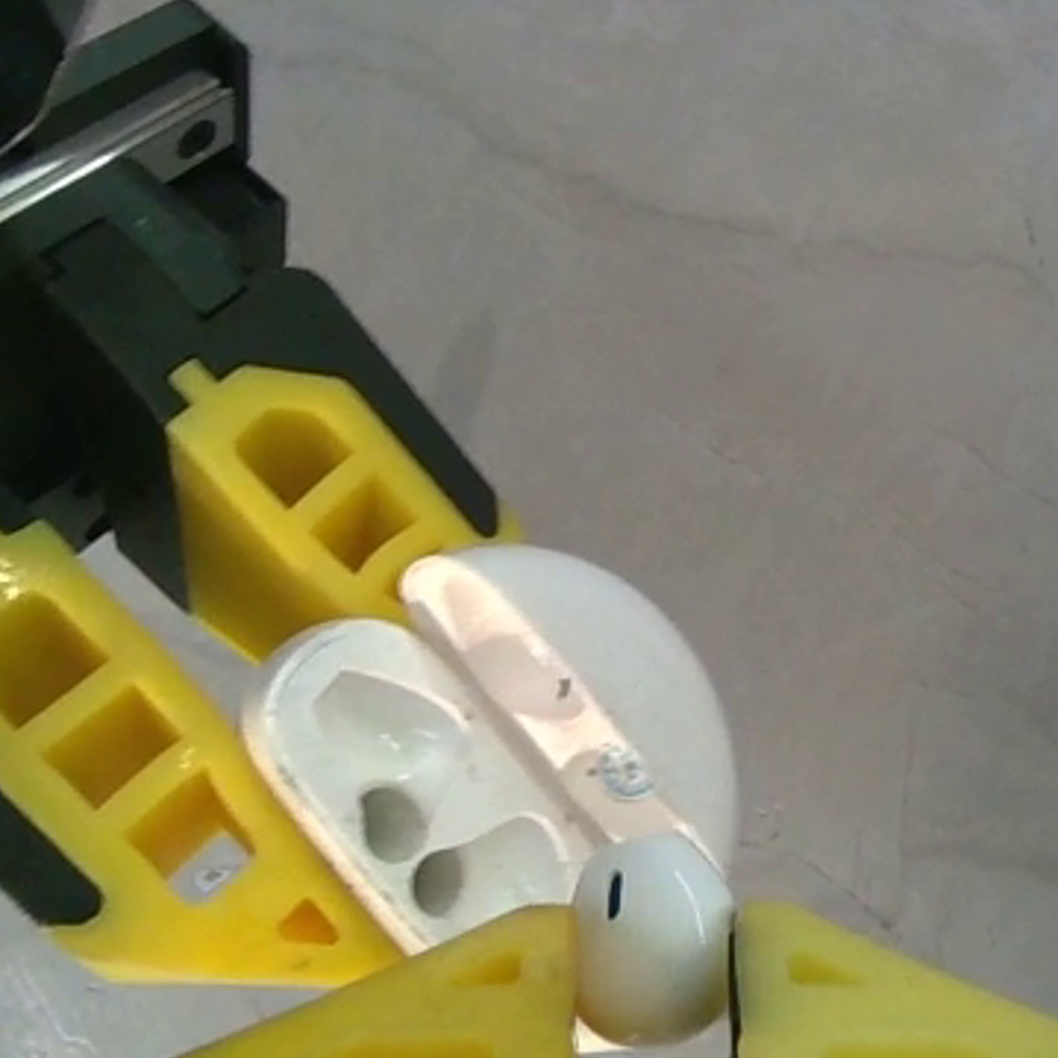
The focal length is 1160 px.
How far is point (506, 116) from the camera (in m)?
0.37
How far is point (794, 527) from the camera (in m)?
0.30
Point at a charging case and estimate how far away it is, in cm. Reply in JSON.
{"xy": [445, 768], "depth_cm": 11.9}
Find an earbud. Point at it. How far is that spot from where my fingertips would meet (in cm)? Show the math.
Where the fingertips would meet: at (654, 971), depth ~ 9.3 cm
Earbud: at (650, 938), depth ~ 8.6 cm
Forward = object depth - fingertip depth = 8.6 - 9.3 = -0.7 cm
Right of the fingertips ~ 0.0 cm
Down from the fingertips ~ -0.5 cm
Total distance = sqrt(forward**2 + right**2 + down**2) = sqrt((-0.7)**2 + 0.0**2 + (-0.5)**2) = 0.9 cm
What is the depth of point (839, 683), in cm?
28.4
